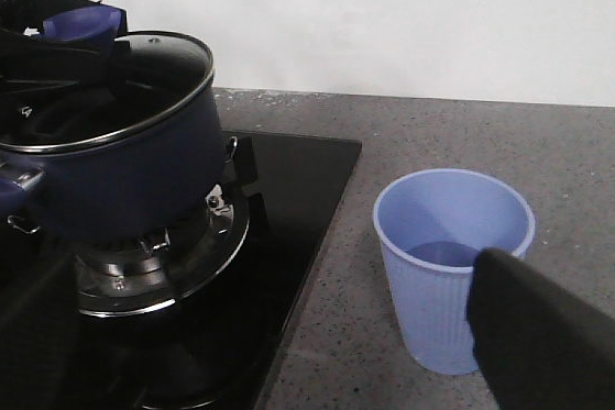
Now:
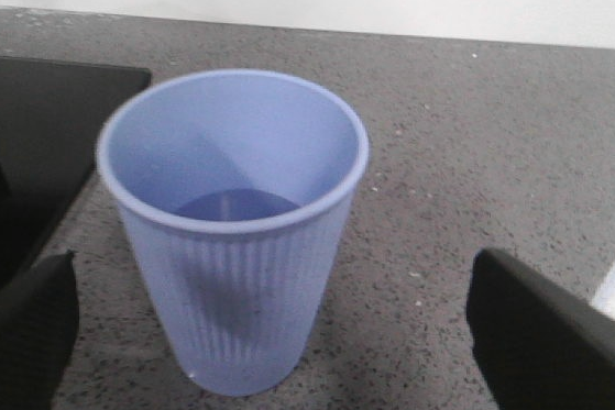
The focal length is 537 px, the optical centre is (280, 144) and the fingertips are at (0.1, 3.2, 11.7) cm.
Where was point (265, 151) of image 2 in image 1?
[464, 219]
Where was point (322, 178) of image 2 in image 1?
[503, 241]
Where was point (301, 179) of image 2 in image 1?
[488, 239]
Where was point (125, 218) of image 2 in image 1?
[386, 255]
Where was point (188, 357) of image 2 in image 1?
[418, 345]
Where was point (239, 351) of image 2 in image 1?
[452, 343]
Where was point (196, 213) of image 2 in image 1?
[419, 255]
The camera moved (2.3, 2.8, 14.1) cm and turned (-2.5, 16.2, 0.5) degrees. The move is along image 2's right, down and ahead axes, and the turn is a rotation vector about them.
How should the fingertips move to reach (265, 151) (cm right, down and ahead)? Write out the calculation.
Same point in image 1: (464, 219)
Lens distortion: small
Without the rotation = (464, 219) rotated by (2.5, -16.2, -0.5) degrees = (305, 191)
Disparity in x = 305 - 265 = 40 px
Pixels from centre = 305 - 280 = 25 px
Depth = (focal length * move right - pixels from centre * move ahead) / disparity = (537 * 2.3 - 25 * 14.1) / 40 = (1235.1 - 352.5) / 40 = 882.6 / 40 = 22.1 cm
Right of the camera = (x - centre x) * depth / focal length = (265 - 280) * 22.1 / 537 = -0.6 cm
Down from the camera = (y - centre y) * depth / focal length = (151 - 144) * 22.1 / 537 = 0.3 cm
Offset = (right, down, depth) - fingertips = (-0.6, 0.3, 22.1) - (0.1, 3.2, 11.7) = (-0.7, -2.9, 10.4) cm
Is that point where the fingertips would close? no
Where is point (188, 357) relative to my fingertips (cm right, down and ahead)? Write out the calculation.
Same point in image 1: (418, 345)
Lens distortion: small
Without the rotation = (418, 345) rotated by (2.5, -16.2, -0.5) degrees = (264, 312)
Disparity in x = 264 - 188 = 76 px
Pixels from centre = 264 - 280 = -16 px
Depth = (focal length * move right - pixels from centre * move ahead) / disparity = (537 * 2.3 - (-16) * 14.1) / 76 = (1235.1 - (-225.6)) / 76 = 1460.7 / 76 = 19.2 cm
Right of the camera = (x - centre x) * depth / focal length = (188 - 280) * 19.2 / 537 = -3.3 cm
Down from the camera = (y - centre y) * depth / focal length = (357 - 144) * 19.2 / 537 = 7.6 cm
Offset = (right, down, depth) - fingertips = (-3.3, 7.6, 19.2) - (0.1, 3.2, 11.7) = (-3.4, 4.4, 7.5) cm
Is that point where the fingertips would close? no
